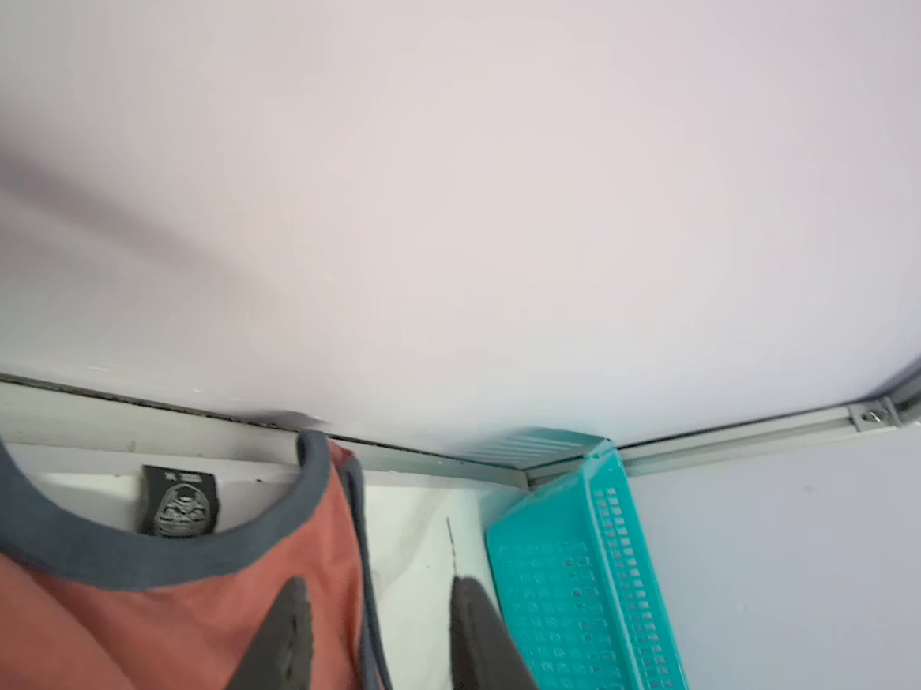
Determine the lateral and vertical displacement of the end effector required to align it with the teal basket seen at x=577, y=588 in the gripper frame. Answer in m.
right by 0.14 meters / down by 0.27 meters

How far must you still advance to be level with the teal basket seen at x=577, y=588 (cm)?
21 centimeters

